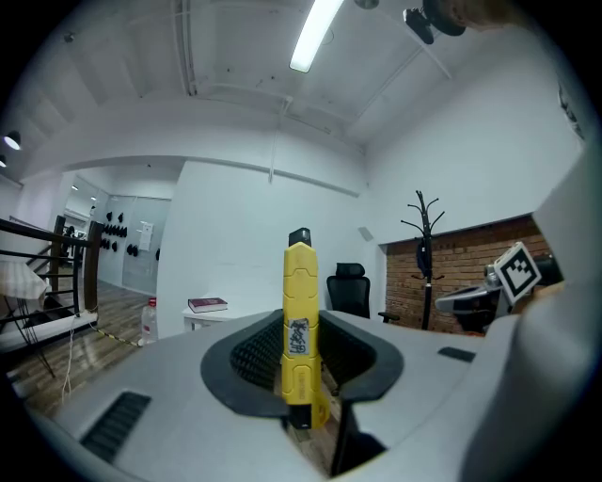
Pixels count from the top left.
Quick check: how far is the surface at <413, 217> from the surface at <311, 317>? Report lengths in cm. Leave out the unit.
=> 174.8
So how far away from us is the surface at <311, 317> in this picture? Report lengths in cm. Leave out the unit.
=> 10.5
which is deeper the surface at <188, 210> or the surface at <251, 329>
=> surface at <188, 210>
what depth is the surface at <175, 289> at
Report lengths in cm. Leave out the unit.
=> 109.9
